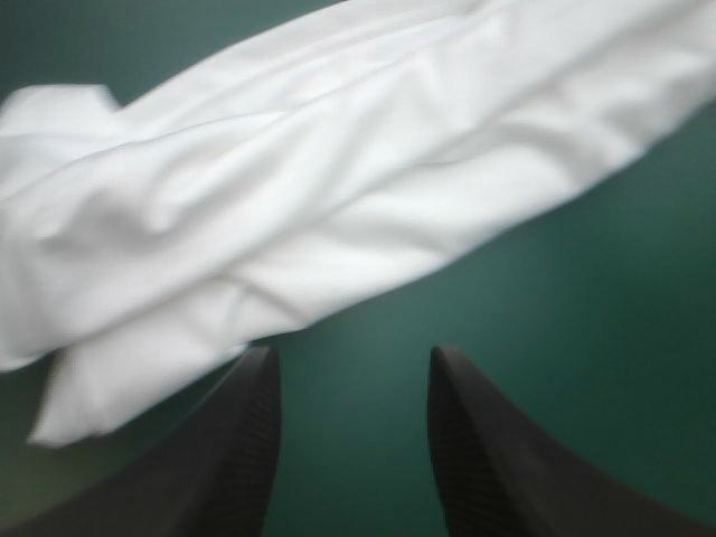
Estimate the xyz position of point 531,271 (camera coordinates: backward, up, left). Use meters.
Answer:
(-0.308, -0.017, -0.099)

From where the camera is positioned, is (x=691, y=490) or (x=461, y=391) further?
(x=691, y=490)

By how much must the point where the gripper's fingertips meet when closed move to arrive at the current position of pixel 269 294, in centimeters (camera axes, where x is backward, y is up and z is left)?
(-15.1, 0.5, 4.3)

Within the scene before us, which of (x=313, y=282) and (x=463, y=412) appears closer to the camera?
(x=463, y=412)

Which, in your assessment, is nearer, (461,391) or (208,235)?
(461,391)

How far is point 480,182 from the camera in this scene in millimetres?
301

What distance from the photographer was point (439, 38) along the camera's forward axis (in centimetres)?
30.0

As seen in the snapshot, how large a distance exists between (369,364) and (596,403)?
5.16 inches

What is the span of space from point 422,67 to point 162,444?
0.836 feet

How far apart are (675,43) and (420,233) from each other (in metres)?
0.18

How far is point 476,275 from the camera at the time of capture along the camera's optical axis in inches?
11.96

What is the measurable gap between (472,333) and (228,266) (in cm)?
13.5

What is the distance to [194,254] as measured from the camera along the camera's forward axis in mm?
263

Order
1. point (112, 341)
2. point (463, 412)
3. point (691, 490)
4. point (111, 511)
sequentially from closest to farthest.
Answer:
point (111, 511)
point (463, 412)
point (112, 341)
point (691, 490)

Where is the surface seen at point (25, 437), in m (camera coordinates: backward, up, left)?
(-0.263, -0.093, 0.154)

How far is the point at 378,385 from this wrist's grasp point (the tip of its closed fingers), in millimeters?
179

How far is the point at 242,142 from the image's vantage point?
10.70 inches

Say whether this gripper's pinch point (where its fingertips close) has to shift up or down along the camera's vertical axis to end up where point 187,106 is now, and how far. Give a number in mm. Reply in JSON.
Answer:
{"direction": "up", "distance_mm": 98}

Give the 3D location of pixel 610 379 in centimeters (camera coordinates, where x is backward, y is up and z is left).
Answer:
(-31.3, -7.8, -14.4)

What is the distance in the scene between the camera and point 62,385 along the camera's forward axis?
24.4 centimetres

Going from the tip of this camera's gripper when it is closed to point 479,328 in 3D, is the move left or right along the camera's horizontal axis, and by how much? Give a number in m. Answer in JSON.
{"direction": "right", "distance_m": 0.067}

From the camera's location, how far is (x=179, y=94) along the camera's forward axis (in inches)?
11.05

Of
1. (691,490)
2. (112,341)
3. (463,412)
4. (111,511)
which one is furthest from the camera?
(691,490)

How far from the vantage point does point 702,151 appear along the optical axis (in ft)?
1.06

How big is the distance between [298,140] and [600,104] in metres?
0.17

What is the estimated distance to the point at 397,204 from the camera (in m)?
0.29

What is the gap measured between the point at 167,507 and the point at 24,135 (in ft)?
0.82
